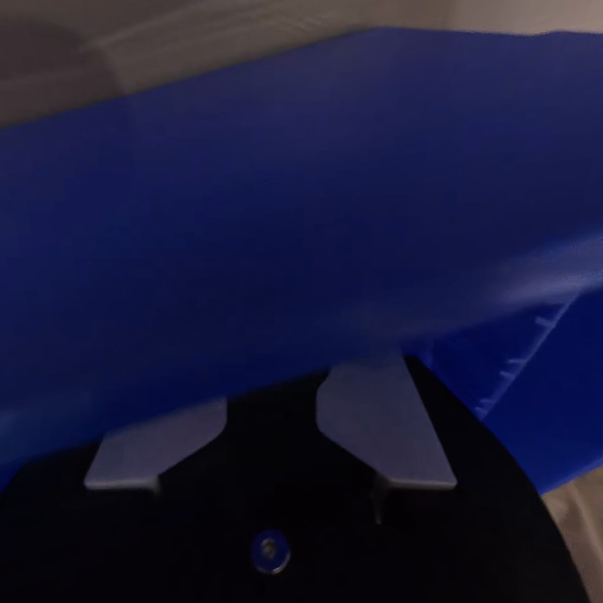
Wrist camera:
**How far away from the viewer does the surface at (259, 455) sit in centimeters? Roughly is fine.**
The camera depth at the surface at (259, 455) is 11cm.

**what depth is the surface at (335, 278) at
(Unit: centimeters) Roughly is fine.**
The range from the camera to the surface at (335, 278) is 3cm.

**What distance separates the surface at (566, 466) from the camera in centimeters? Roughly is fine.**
The distance from the camera to the surface at (566, 466) is 9cm.

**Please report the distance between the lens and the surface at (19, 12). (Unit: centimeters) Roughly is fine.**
From where the picture was taken, the surface at (19, 12) is about 7cm away.

